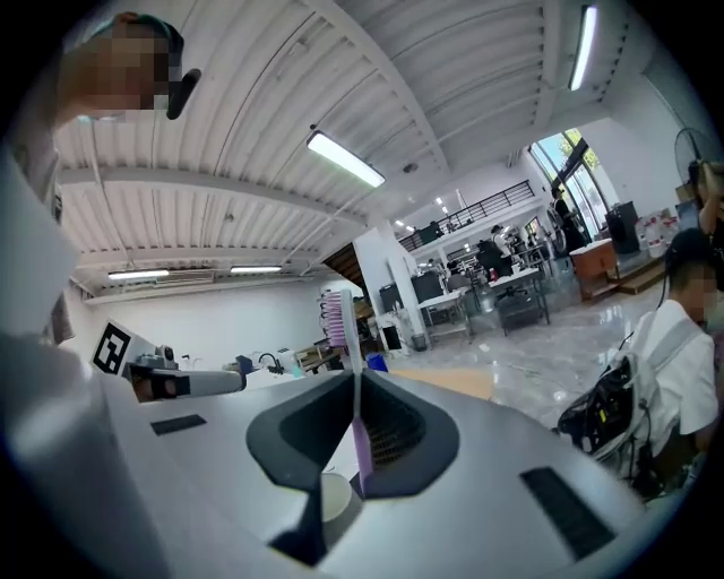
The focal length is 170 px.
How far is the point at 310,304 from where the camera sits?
5083 mm

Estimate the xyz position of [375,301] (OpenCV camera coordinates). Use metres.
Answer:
(0.258, 0.365, 3.769)

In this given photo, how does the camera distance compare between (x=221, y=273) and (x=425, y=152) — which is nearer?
(x=425, y=152)

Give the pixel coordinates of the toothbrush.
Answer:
(362, 447)

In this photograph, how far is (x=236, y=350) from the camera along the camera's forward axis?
11.400 ft

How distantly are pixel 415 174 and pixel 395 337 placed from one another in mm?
2847

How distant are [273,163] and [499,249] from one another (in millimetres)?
3605

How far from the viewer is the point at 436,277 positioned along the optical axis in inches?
119.84

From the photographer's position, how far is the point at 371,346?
3641 mm

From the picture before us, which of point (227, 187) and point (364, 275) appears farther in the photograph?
point (364, 275)

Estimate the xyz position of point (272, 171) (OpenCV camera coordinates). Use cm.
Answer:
(-109.9, -137.0, 167.9)

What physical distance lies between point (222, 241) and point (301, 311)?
2913 mm

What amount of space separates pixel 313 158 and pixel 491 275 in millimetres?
3068

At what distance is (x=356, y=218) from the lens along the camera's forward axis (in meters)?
3.333

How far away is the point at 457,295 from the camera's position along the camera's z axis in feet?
8.188

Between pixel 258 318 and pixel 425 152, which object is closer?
pixel 425 152

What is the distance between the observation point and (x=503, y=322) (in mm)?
2187

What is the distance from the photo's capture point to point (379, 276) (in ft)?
13.860
